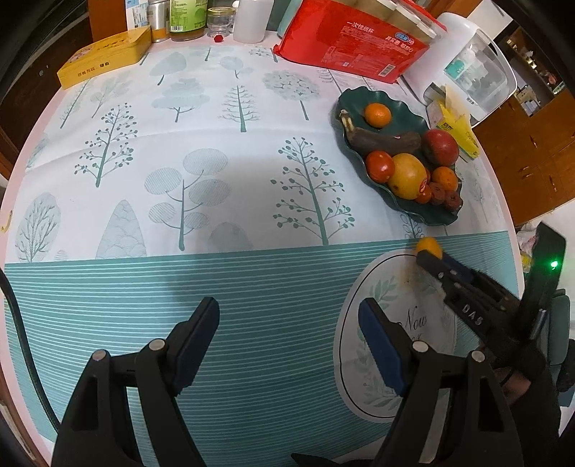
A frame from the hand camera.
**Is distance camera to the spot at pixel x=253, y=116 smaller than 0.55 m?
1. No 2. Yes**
2

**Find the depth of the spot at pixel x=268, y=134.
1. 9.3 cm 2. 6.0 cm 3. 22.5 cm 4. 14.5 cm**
3

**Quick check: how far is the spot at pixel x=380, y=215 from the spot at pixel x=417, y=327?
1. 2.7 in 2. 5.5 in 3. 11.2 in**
2

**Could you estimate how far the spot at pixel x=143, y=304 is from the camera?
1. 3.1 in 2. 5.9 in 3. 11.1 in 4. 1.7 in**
2

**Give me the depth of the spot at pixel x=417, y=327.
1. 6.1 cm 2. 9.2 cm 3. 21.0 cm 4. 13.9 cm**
3

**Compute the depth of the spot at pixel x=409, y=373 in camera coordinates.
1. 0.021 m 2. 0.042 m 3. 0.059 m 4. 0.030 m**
3

